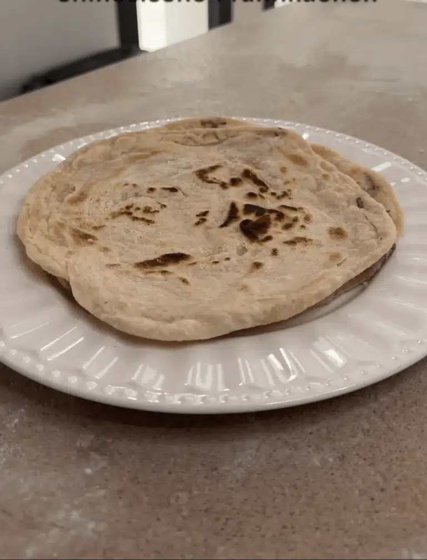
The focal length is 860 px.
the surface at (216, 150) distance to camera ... 52 centimeters.
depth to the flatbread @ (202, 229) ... 45 centimeters.
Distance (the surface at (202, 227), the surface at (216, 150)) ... 8 centimeters.
